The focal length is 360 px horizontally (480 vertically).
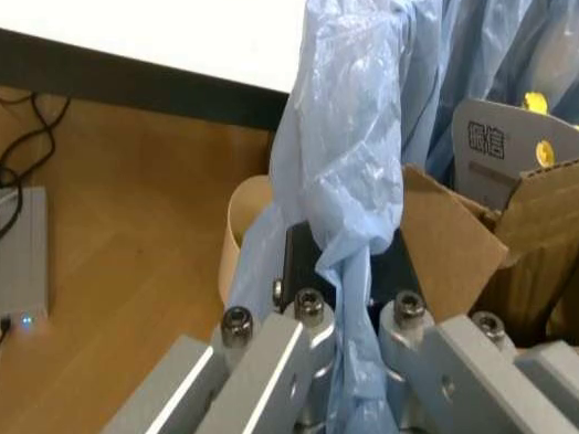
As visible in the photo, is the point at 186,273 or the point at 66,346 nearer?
the point at 66,346

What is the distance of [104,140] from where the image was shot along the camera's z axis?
111.5cm

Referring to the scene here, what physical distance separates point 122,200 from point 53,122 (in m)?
0.282

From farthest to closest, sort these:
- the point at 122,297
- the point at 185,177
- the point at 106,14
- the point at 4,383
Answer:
the point at 185,177
the point at 122,297
the point at 4,383
the point at 106,14

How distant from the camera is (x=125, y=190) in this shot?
106.7 cm

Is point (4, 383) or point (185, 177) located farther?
point (185, 177)

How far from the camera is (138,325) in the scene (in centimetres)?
91.3

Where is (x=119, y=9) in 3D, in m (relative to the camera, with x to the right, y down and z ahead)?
(-0.221, -0.204, 0.475)

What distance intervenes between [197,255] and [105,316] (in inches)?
10.27

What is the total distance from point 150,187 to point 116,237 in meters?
0.162

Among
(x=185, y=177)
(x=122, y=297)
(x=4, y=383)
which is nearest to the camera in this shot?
(x=4, y=383)

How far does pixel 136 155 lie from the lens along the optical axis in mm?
1135

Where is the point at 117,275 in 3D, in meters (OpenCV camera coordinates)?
(-0.446, 0.114, 0.952)

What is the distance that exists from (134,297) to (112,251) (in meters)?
0.119

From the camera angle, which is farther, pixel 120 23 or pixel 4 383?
pixel 4 383

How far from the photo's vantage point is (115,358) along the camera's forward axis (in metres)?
0.865

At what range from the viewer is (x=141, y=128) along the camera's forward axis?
1.184 meters

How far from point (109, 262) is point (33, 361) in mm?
232

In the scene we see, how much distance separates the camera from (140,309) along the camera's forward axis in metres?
0.933

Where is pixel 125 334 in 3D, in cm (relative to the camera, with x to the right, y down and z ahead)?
(-40.1, 21.5, 89.5)

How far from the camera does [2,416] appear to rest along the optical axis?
29.47 inches

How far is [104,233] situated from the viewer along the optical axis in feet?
3.239

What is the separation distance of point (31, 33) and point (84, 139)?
75.5 cm
